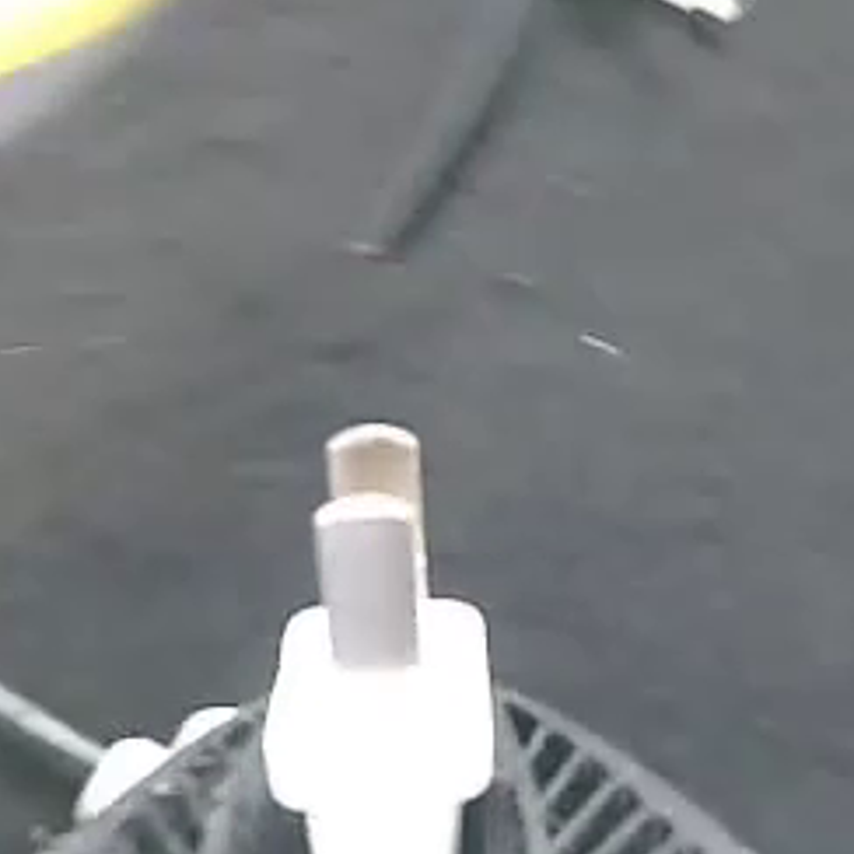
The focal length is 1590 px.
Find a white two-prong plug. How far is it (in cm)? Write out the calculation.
Position in the image: (376, 635)
Opposite edges: (267, 780), (491, 780)
Span in the image = 491 − 267 = 224 px
Physical span ≈ 1.6 cm
Distance from the camera = focal length × physical span ÷ span in the image = 1590 × 1.6 ÷ 224 = 11.4 cm
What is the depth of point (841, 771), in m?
0.209
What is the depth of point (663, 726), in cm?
20.8
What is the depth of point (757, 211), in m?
0.235
